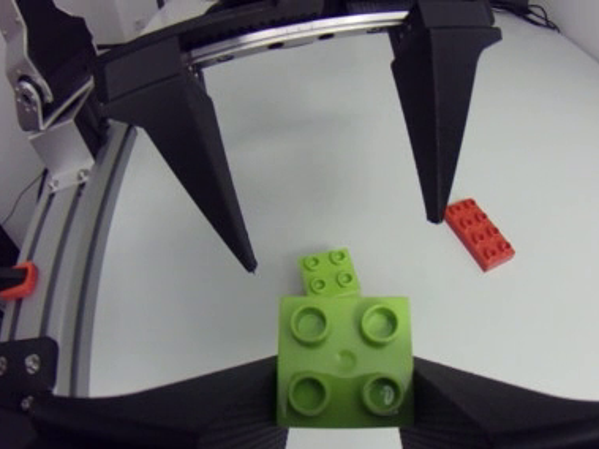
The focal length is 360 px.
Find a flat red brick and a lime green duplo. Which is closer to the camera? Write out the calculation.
Flat red brick: at (479, 233), depth: about 26.8 cm
Lime green duplo: at (343, 362), depth: about 8.2 cm
Compare the depths: 8.2 < 26.8
Closer: lime green duplo
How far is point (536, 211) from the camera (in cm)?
30.3
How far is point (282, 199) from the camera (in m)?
0.298
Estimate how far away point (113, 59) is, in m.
0.094
